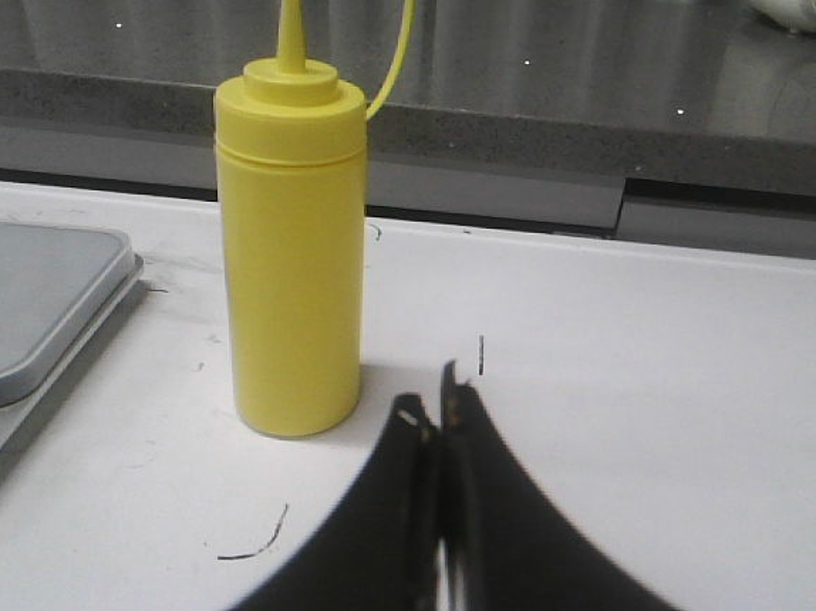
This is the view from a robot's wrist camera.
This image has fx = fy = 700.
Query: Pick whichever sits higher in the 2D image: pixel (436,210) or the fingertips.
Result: pixel (436,210)
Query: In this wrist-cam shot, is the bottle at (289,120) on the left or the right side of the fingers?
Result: left
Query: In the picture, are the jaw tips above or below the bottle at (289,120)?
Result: below
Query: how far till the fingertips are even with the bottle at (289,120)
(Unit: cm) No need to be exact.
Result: roughly 16 cm
